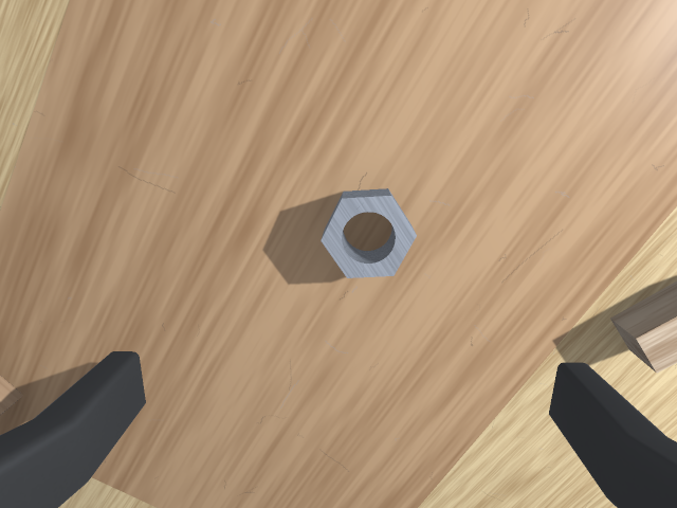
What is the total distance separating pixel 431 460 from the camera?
258 mm

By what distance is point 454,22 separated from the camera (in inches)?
7.32

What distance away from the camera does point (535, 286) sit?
221mm

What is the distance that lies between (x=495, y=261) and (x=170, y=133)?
6.85 inches

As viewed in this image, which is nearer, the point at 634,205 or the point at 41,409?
the point at 634,205

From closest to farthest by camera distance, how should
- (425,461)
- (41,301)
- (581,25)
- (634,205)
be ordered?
(581,25)
(634,205)
(41,301)
(425,461)

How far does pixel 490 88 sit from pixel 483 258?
82 mm

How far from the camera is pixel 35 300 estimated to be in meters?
0.24

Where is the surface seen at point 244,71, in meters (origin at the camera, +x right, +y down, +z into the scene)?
(-0.043, -0.084, 0.196)

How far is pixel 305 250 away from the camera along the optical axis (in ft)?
0.72

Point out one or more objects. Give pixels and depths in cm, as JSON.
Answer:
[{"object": "nut", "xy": [377, 257], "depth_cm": 20.6}]

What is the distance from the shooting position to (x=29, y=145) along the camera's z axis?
0.690 ft

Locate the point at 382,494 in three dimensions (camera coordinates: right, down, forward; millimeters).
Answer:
(28, 152, 267)

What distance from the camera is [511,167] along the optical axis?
204 mm

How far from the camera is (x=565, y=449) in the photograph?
25.1 cm

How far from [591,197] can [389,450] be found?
0.591 ft

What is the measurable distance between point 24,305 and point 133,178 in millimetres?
102

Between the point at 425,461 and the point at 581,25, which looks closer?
the point at 581,25
